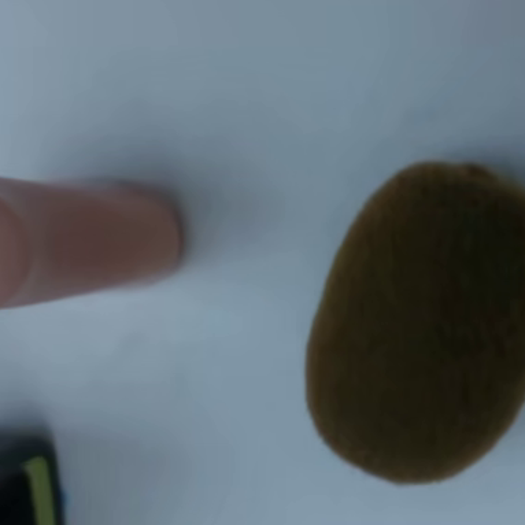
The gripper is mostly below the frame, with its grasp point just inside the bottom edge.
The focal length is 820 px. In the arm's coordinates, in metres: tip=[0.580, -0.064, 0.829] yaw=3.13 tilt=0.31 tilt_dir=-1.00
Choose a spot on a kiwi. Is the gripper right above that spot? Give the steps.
Kiwi: at (436, 322)
Spot straight below the gripper: (399, 392)
Gap right in the image ≈ 0.008 m
Gap up in the image ≈ 0.015 m
Image right, in the arm's axes = (cos(yaw), sin(yaw)) = (cos(3.13), sin(3.13)) = (-1.000, 0.012)
Image up, in the arm's axes = (-sin(yaw), cos(yaw)) = (-0.012, -1.000)
Move = gap right × image right + gap up × image up = 0.008 × (-1.000, 0.012) + 0.015 × (-0.012, -1.000) = (-0.008, -0.015) m
New position = tip + move = (0.580, -0.064) + (-0.008, -0.015) = (0.572, -0.079) m
Distance to move = √((-0.008)² + (-0.015)²) = 0.017 m
Lined up (within 0.02 m)? 0.017 < 0.02, so yes
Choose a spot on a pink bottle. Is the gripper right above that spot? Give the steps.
Pink bottle: at (11, 247)
Spot straight below the gripper: (399, 392)
Gap right in the image ≈ -0.066 m
Gap up in the image ≈ 0.034 m
Image right, in the arm's axes = (cos(yaw), sin(yaw)) = (cos(3.13), sin(3.13)) = (-1.000, 0.012)
Image up, in the arm's axes = (-sin(yaw), cos(yaw)) = (-0.012, -1.000)
Move = gap right × image right + gap up × image up = -0.066 × (-1.000, 0.012) + 0.034 × (-0.012, -1.000) = (0.066, -0.035) m
New position = tip + move = (0.580, -0.064) + (0.066, -0.035) = (0.646, -0.099) m
Distance to move = √(0.066² + (-0.035)²) = 0.075 m
Lined up (within 0.02 m)? 0.075 ≥ 0.02, so no
